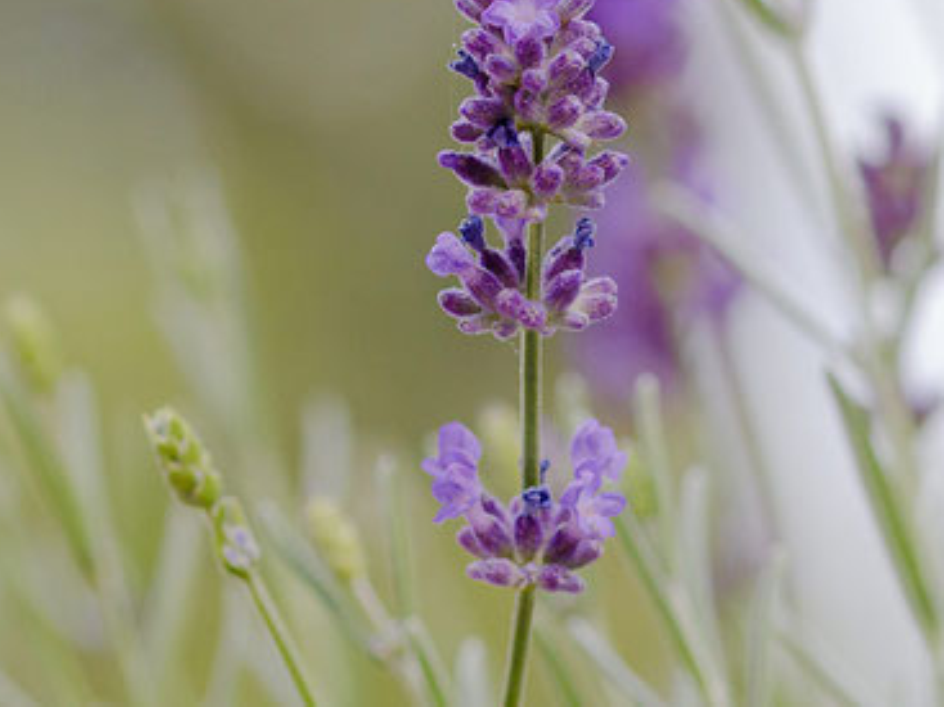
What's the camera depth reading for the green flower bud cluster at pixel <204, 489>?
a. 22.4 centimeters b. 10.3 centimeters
a.
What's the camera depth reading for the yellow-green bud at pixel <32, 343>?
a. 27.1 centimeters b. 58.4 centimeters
a.
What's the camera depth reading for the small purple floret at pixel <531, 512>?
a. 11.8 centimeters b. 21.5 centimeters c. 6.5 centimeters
b.
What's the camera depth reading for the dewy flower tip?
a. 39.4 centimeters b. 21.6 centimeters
b.
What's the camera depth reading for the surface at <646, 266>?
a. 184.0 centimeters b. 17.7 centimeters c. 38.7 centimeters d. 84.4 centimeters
c.
